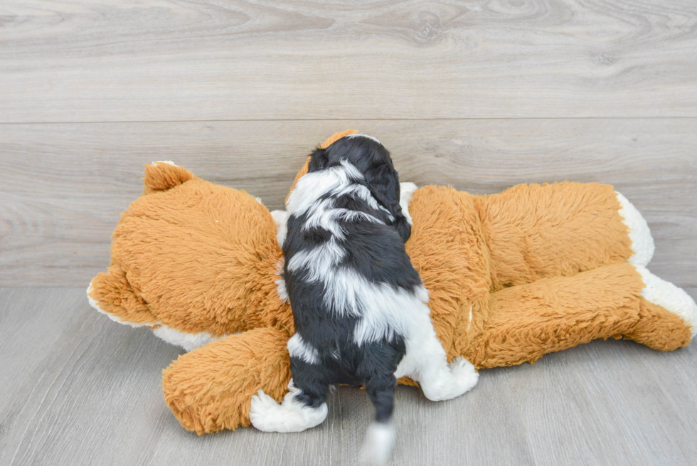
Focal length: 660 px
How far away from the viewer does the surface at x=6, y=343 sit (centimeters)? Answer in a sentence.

The camera is separated from the surface at x=6, y=343 by 75.0 cm.

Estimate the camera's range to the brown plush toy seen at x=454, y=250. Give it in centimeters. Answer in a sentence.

In camera coordinates, the brown plush toy seen at x=454, y=250 has a depth of 66.0 cm.

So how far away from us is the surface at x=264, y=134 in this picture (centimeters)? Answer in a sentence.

In this image, the depth of the surface at x=264, y=134 is roughly 74.7 cm.

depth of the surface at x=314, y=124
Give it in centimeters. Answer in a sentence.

From where the picture was taken, the surface at x=314, y=124 is about 74.1 cm away.

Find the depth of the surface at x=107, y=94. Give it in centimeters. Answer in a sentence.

In this image, the depth of the surface at x=107, y=94 is roughly 73.7 cm.

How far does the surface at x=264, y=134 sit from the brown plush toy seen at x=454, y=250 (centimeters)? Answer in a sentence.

The direct distance between the brown plush toy seen at x=454, y=250 and the surface at x=264, y=134 works out to 25.6 cm.

